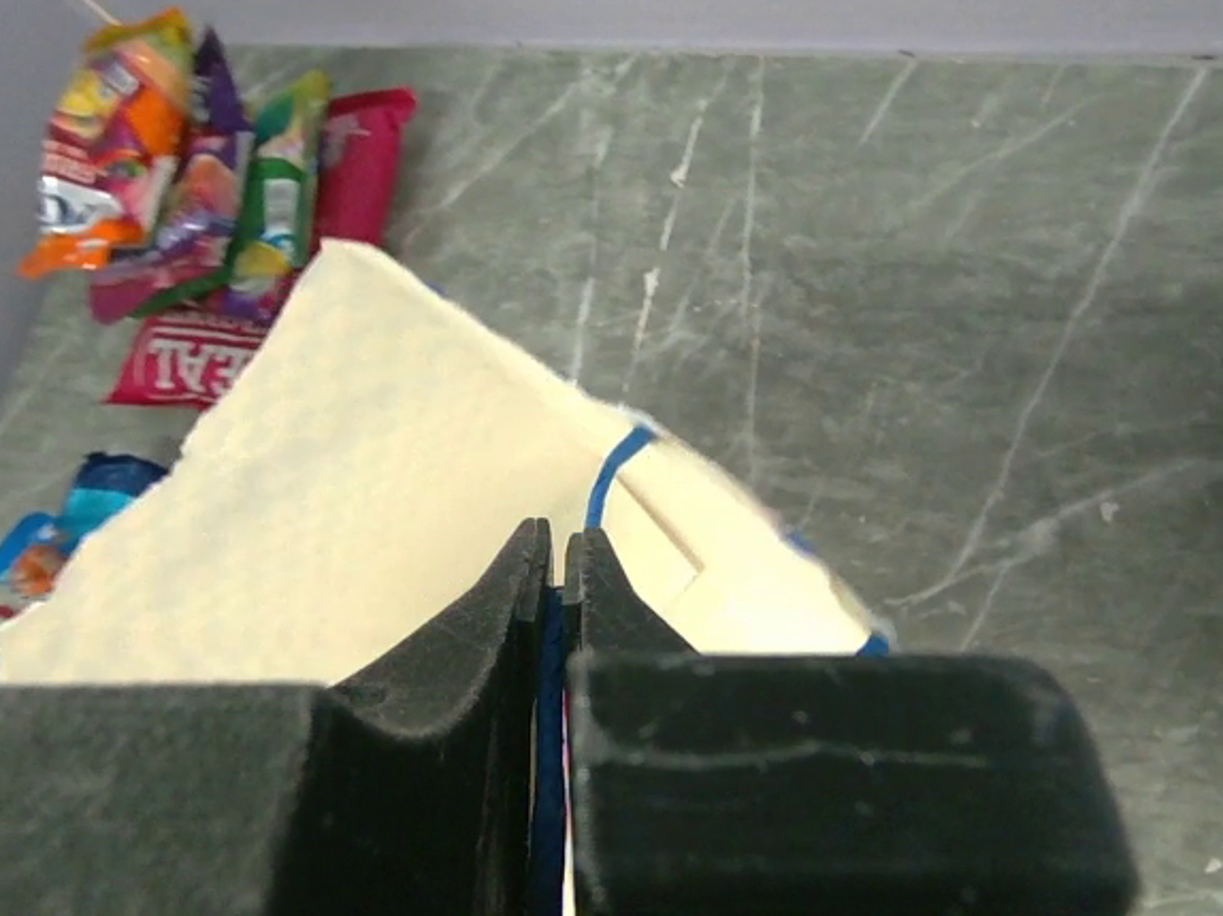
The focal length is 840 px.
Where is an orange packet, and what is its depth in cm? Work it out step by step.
Location: (116, 133)
Endpoints: (80, 269), (142, 23)
Apparent span = sqrt((142 - 80)^2 + (269 - 23)^2) = 254 px
True span ≈ 14.4 cm
Distance = focal length * true span / apparent span = 840 * 14.4 / 254 = 47.6 cm
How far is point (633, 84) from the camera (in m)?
0.555
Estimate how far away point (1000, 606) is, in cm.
40.8
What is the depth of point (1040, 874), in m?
0.032
